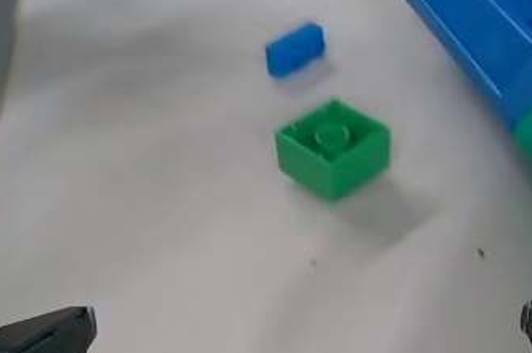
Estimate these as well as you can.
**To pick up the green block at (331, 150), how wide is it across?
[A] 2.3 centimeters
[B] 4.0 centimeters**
B

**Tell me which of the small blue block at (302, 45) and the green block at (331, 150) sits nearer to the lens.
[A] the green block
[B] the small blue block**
A

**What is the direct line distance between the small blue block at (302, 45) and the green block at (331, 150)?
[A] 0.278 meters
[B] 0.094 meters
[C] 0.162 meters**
B

